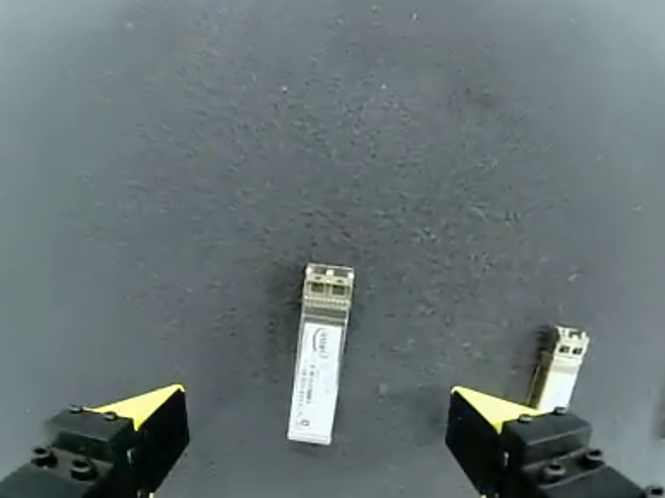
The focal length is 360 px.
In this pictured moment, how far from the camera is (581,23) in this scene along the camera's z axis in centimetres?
11.7

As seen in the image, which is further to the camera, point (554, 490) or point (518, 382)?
point (518, 382)

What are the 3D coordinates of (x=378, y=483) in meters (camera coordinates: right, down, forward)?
(0.016, 0.077, 0.100)

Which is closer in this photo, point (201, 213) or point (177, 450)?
point (177, 450)

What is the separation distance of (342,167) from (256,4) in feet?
0.266

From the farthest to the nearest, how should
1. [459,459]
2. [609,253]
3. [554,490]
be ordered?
[609,253] → [459,459] → [554,490]

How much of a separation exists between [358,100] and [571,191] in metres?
0.083

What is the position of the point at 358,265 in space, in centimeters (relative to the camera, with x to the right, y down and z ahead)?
(0.8, 0.5, 10.9)

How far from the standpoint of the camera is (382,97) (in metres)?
0.114

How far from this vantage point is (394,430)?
0.337 ft

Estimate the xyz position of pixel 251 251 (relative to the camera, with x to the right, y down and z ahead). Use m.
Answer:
(-0.025, 0.001, 0.109)

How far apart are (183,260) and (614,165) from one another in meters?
0.166

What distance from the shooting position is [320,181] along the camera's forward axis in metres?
0.112

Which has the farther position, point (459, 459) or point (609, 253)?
point (609, 253)

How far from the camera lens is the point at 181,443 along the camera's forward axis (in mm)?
95

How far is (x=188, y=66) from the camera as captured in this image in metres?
0.117

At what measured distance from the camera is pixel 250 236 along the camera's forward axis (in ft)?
0.361

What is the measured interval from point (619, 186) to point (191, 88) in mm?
169

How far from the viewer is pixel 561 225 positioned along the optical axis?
0.355ft

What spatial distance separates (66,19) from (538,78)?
0.228 meters

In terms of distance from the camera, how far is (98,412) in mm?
67

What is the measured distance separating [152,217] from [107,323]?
0.042 m

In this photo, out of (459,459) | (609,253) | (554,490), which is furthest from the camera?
(609,253)
